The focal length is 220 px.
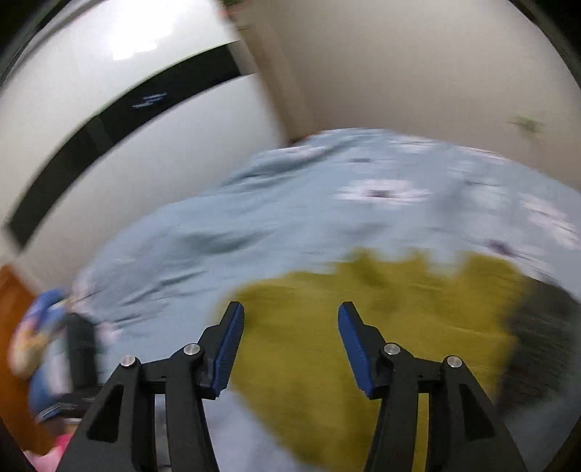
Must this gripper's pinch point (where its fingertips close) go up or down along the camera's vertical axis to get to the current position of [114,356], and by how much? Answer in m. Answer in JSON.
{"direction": "down", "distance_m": 0.256}

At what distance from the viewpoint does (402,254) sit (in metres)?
0.32

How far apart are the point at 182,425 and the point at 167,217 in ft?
2.20

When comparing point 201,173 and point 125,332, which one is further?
point 201,173

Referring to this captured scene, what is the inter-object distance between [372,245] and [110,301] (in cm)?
74.9

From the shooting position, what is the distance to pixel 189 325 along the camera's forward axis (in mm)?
437

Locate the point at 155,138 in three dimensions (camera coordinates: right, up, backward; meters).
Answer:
(-0.778, 0.651, -1.015)

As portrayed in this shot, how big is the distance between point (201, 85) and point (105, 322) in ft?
4.49

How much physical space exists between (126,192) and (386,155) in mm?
1347

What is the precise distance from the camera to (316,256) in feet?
1.35

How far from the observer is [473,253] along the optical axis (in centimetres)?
27.4

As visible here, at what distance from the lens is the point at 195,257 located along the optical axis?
57.6 cm

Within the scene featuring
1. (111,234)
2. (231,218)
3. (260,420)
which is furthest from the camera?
(111,234)

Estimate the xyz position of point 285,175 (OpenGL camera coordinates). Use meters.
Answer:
(-0.016, 0.276, -0.799)

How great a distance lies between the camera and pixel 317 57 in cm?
158.9

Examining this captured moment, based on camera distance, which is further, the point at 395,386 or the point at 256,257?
the point at 256,257

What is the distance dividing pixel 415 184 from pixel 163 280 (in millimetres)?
735

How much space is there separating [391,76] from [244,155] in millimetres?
1372

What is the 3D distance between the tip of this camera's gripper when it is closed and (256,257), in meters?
0.38

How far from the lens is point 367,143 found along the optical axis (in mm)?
784

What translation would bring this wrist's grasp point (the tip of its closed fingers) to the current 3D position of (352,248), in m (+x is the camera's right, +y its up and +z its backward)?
(0.107, 0.040, -0.255)

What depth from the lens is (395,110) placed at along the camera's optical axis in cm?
149.0

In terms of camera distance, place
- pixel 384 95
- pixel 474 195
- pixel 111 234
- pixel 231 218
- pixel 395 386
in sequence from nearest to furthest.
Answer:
pixel 395 386 → pixel 474 195 → pixel 231 218 → pixel 111 234 → pixel 384 95

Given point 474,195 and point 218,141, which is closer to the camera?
point 474,195

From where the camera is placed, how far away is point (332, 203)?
22.36 inches

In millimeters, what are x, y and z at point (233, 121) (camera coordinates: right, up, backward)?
(-358, 812, -1224)

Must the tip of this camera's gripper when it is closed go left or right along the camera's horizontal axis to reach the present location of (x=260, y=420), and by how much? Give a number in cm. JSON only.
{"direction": "left", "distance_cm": 3.5}
